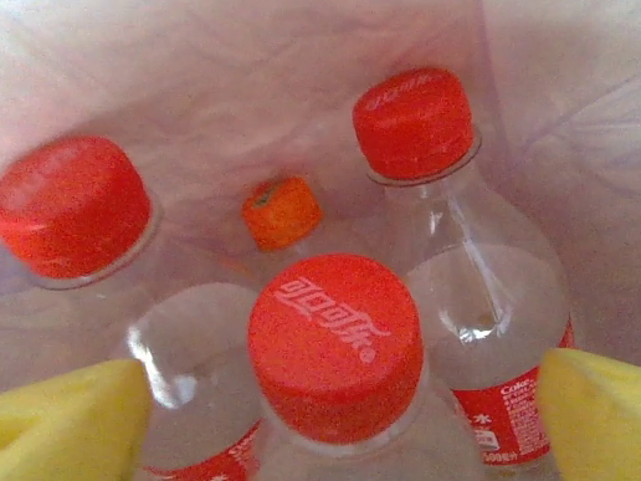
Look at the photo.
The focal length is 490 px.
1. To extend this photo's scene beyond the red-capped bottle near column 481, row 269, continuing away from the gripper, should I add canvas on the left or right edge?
right
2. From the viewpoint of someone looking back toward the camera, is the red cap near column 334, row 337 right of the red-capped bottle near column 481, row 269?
yes
